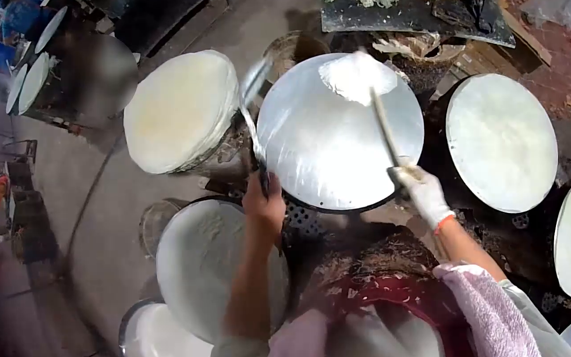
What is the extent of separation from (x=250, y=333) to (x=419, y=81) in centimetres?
90.7

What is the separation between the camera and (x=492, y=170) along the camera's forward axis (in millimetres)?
537

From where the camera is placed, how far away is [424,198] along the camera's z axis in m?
0.458

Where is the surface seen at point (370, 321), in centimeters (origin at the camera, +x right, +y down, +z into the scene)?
(9.3, 16.2, 27.1)

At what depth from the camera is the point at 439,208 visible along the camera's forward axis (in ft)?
1.452

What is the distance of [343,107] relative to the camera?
624mm

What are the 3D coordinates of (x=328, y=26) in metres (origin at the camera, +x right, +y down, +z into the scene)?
(0.093, -0.417, 0.654)

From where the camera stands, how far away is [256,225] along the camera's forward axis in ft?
1.380

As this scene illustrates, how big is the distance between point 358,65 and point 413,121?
0.187 m

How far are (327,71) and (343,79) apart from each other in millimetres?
47

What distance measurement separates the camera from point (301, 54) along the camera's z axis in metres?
1.185

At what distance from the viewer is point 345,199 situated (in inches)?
23.45

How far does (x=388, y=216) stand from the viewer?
1371 millimetres

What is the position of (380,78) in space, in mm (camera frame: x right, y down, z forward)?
(216, -249, 601)

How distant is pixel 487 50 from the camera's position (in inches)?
46.31
